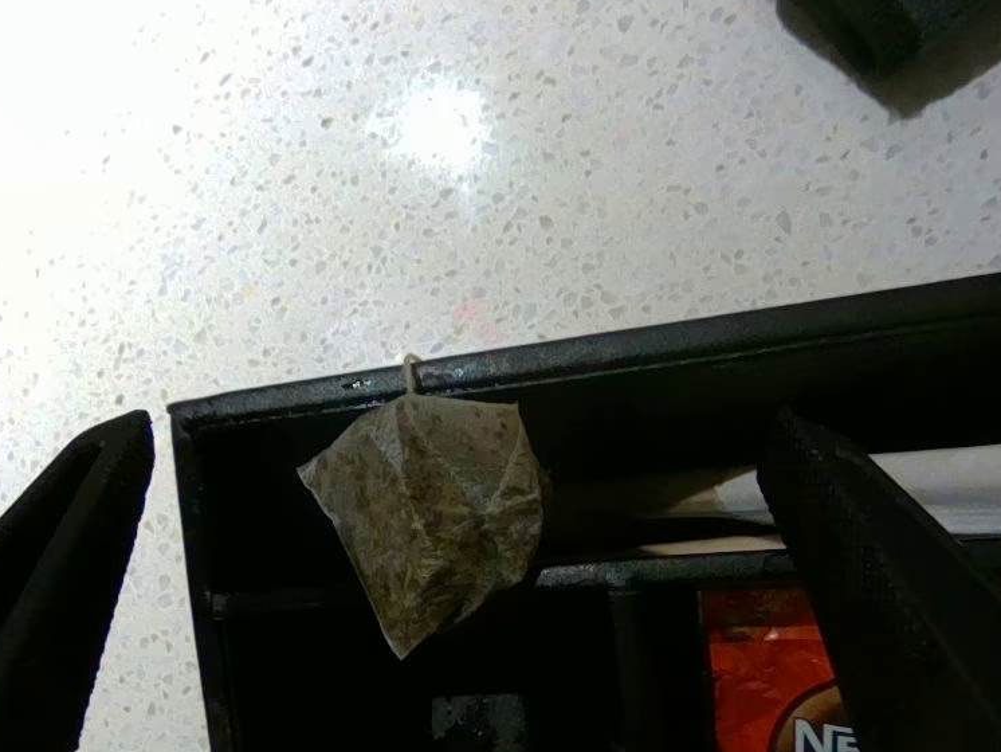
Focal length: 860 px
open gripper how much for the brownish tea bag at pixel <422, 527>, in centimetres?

3.7 centimetres

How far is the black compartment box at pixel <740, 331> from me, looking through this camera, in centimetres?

13.1 centimetres

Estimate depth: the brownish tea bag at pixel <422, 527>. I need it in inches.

5.5 inches

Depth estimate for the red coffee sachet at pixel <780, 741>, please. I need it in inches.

6.3 inches

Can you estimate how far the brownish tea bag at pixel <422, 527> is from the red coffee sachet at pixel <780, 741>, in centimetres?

8.2 centimetres

